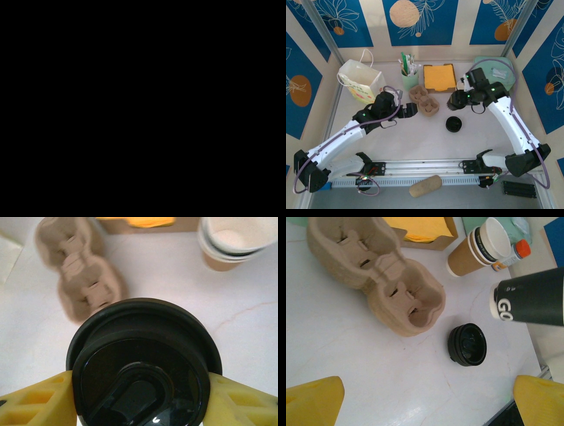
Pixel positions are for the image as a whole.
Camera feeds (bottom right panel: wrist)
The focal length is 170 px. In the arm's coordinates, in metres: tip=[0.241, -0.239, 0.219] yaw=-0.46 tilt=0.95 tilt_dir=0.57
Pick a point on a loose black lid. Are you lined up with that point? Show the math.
Loose black lid: at (467, 344)
Where the gripper would land if it went straight down: (347, 381)
Gap right in the image ≈ 0.229 m
Gap up in the image ≈ 0.073 m
Image right, in the arm's axes = (cos(yaw), sin(yaw)) = (cos(-0.46), sin(-0.46)) = (0.896, -0.444)
Image up, in the arm's axes = (-sin(yaw), cos(yaw)) = (0.444, 0.896)
Move = gap right × image right + gap up × image up = 0.229 × (0.896, -0.444) + 0.073 × (0.444, 0.896) = (0.238, -0.036) m
Target = tip + move = (0.241, -0.239) + (0.238, -0.036) = (0.479, -0.275) m
Distance to move = √(0.238² + (-0.036)²) = 0.241 m
Lined up (within 0.02 m)? 0.241 ≥ 0.02, so no
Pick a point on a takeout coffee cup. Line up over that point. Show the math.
Takeout coffee cup: at (531, 297)
Where the gripper would land if it went straight down: (347, 381)
Gap right in the image ≈ 0.167 m
Gap up in the image ≈ 0.102 m
Image right, in the arm's axes = (cos(yaw), sin(yaw)) = (cos(-0.46), sin(-0.46)) = (0.896, -0.444)
Image up, in the arm's axes = (-sin(yaw), cos(yaw)) = (0.444, 0.896)
Move = gap right × image right + gap up × image up = 0.167 × (0.896, -0.444) + 0.102 × (0.444, 0.896) = (0.195, 0.017) m
Target = tip + move = (0.241, -0.239) + (0.195, 0.017) = (0.436, -0.222) m
Distance to move = √(0.195² + 0.017²) = 0.196 m
Lined up already (within 0.02 m)? 0.196 ≥ 0.02, so no
